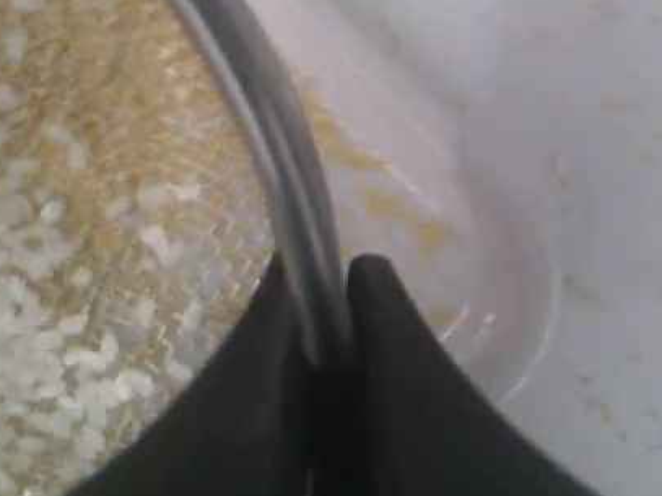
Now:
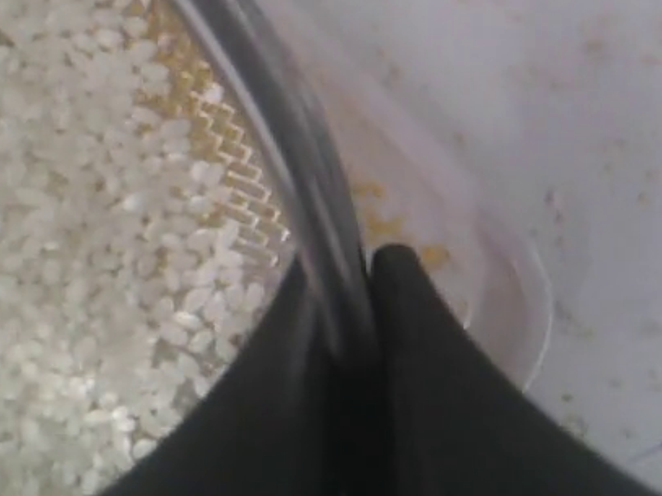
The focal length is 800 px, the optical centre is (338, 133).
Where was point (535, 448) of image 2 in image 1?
on the gripper
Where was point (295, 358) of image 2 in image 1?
on the gripper
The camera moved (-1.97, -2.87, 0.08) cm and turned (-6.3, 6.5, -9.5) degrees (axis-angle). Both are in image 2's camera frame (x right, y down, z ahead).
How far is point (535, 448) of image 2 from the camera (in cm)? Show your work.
Same point in image 1: it moves with the camera, so can't triangulate
Estimated depth ~ 7.5 cm
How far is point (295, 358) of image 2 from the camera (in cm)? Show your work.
Same point in image 1: it moves with the camera, so can't triangulate
Estimated depth ~ 8.9 cm
